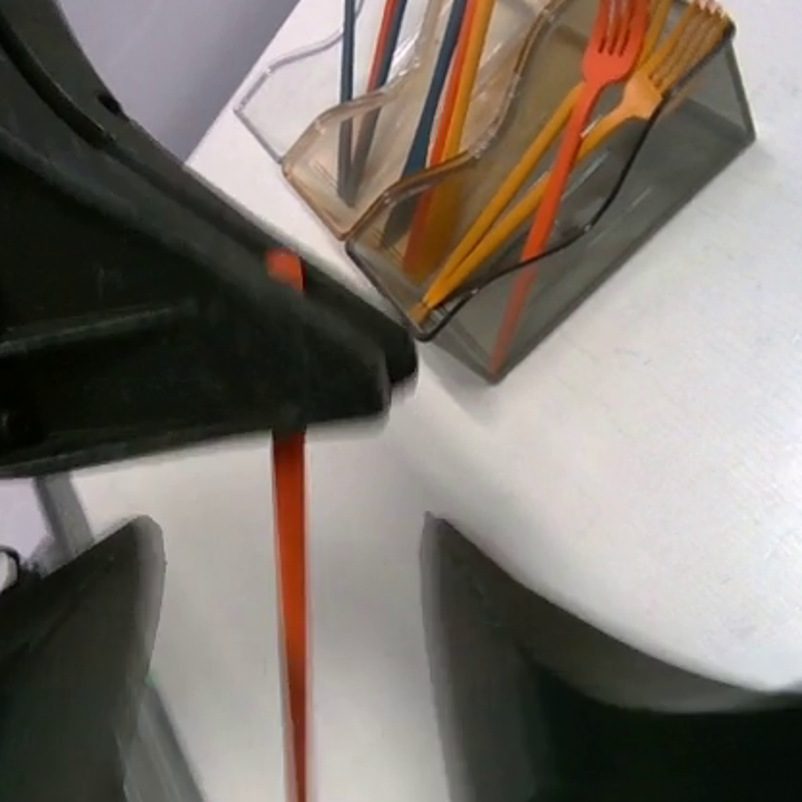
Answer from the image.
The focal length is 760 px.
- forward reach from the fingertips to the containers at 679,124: 204 millimeters.
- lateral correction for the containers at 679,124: Right.
